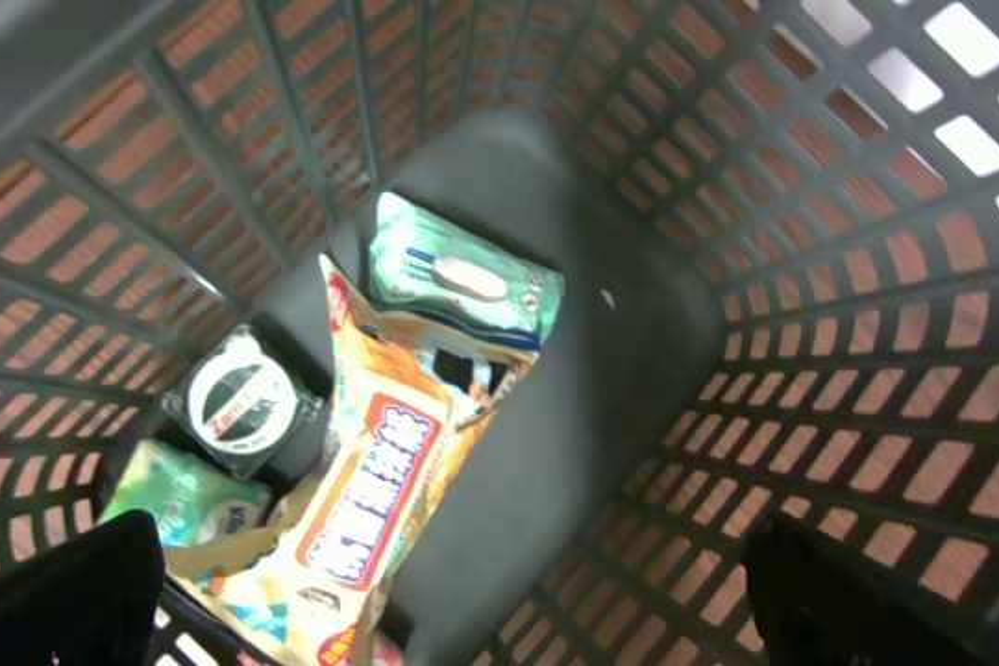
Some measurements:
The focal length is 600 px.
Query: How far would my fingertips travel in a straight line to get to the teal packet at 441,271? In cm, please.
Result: around 25 cm
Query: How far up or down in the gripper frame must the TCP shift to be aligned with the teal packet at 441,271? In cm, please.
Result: down: 4 cm
